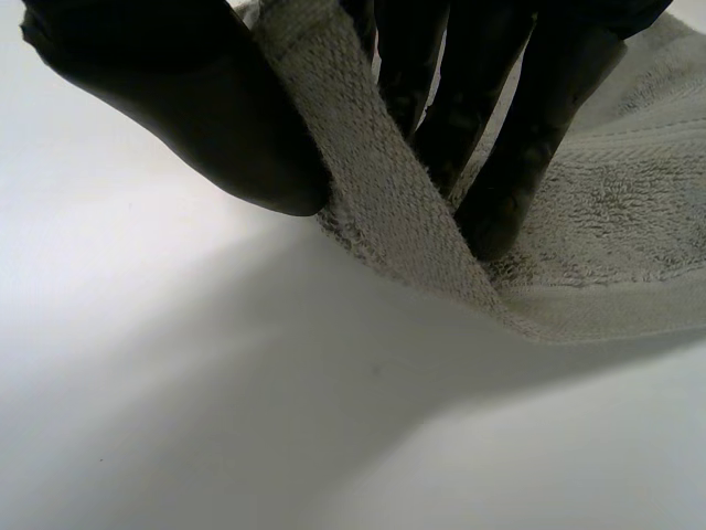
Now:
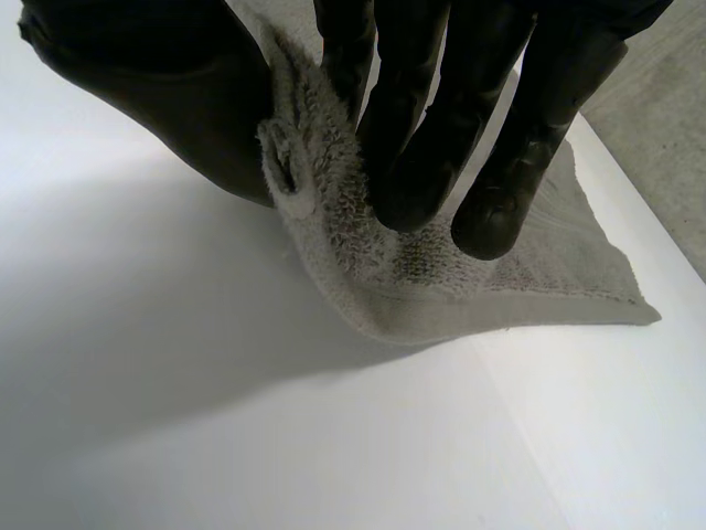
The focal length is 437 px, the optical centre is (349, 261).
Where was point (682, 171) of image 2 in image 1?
out of view
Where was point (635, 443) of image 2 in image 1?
out of view
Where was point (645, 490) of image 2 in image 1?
out of view
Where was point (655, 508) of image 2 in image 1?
out of view
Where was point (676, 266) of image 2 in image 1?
out of view
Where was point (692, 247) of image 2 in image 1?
out of view
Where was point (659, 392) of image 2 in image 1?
out of view
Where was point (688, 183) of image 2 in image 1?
out of view
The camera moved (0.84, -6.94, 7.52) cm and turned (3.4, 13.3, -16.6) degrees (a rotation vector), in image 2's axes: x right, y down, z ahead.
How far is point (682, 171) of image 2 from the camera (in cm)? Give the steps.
Same point in image 1: out of view, so can't triangulate
Depth ≈ 57.1 cm
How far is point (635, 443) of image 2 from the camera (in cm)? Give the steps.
Same point in image 1: out of view, so can't triangulate
Depth ≈ 24.7 cm
